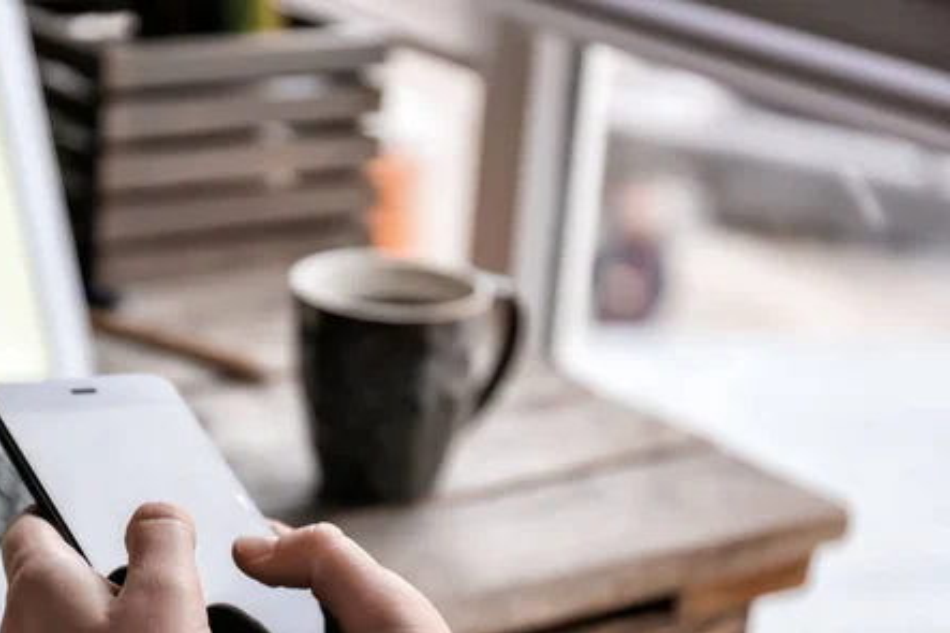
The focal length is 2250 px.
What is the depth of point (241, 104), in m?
1.35
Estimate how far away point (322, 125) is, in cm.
139.9
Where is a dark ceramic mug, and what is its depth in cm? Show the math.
Pixel: (397, 365)
Endpoints: (352, 503), (427, 267)
Span in the image = √((427 - 352)² + (503 - 267)²) = 248 px
True span ≈ 11.4 cm
Distance from the camera = focal length · true span / span in the image = 2250 · 11.4 / 248 = 103.4 cm
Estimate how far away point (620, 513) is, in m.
1.06
